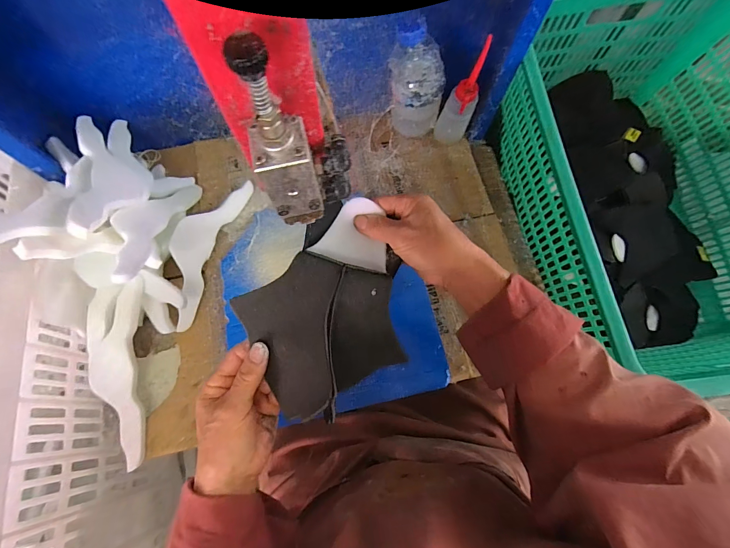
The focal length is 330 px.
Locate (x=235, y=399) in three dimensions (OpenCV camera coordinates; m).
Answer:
(-0.114, 0.110, 0.286)

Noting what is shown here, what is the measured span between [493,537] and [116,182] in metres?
0.552

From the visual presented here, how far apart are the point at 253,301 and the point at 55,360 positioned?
1.052 feet

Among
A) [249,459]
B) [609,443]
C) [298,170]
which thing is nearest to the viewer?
[298,170]

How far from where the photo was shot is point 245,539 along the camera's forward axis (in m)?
0.280

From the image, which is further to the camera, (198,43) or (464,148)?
(464,148)

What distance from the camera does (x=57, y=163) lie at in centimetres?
43.6

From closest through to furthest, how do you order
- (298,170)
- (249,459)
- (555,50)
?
(298,170)
(249,459)
(555,50)

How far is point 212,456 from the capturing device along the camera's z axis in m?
0.272

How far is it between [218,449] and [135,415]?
0.764 feet

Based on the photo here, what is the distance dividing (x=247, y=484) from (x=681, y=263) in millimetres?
725

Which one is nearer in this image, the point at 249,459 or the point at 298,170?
the point at 298,170

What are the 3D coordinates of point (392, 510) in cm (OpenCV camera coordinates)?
(2.4, 21.3, 29.4)

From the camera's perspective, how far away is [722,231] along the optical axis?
0.582 meters

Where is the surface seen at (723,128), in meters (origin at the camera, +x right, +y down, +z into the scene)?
(0.630, -0.256, 0.573)

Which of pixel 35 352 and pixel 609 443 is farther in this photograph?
pixel 35 352

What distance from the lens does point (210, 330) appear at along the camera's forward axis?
471mm

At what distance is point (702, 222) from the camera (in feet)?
1.999

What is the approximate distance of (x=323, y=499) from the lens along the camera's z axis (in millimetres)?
395

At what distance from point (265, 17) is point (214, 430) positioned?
0.953 feet

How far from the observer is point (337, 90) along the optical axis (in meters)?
0.543

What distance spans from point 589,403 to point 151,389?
1.693 feet

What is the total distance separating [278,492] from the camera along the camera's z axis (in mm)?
479
